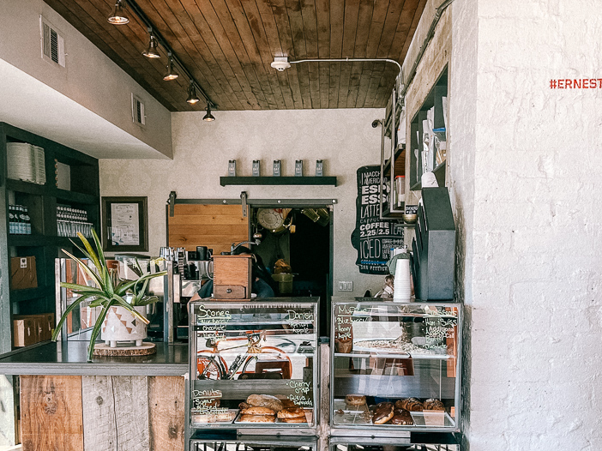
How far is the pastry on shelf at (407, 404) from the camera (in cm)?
249.8
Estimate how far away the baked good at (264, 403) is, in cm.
254.3
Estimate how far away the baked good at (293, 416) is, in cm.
248.4
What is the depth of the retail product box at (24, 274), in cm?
510.5
